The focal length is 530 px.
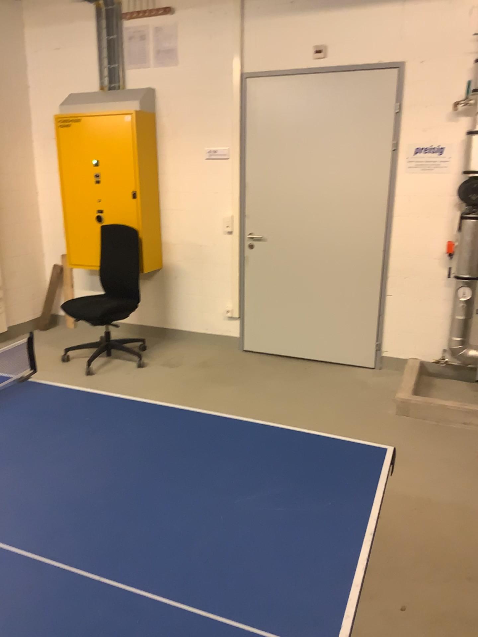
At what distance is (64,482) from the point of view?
1348mm

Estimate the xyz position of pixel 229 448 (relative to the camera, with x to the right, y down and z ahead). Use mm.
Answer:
(-26, 393, 1523)

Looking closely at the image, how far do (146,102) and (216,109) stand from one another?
24.4 inches

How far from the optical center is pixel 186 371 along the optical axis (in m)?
4.22

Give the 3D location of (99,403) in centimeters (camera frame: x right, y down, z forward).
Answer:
(-47, 31, 180)

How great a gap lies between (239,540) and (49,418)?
2.74 ft

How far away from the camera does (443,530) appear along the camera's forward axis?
2.32 m

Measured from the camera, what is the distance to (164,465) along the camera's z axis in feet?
4.71

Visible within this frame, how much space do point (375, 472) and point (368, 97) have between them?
313 centimetres

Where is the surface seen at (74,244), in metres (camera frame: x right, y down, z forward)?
(-1.45, -0.60, 4.68)

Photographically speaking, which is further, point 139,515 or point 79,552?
point 139,515

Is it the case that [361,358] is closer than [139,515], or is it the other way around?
[139,515]

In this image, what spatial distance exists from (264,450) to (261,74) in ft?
10.9

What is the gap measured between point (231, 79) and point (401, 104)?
4.30ft

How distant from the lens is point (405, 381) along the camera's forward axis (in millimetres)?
3473

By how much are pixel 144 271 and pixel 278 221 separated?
4.45 ft

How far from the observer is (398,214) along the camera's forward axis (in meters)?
3.89

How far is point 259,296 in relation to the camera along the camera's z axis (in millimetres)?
4441

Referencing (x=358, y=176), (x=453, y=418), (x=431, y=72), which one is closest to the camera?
(x=453, y=418)

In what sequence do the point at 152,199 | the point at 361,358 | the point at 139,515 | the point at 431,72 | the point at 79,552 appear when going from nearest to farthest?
the point at 79,552 → the point at 139,515 → the point at 431,72 → the point at 361,358 → the point at 152,199

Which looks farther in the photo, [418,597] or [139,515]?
[418,597]

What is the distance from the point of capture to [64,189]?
180 inches

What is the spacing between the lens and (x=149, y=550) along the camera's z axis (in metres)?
1.11
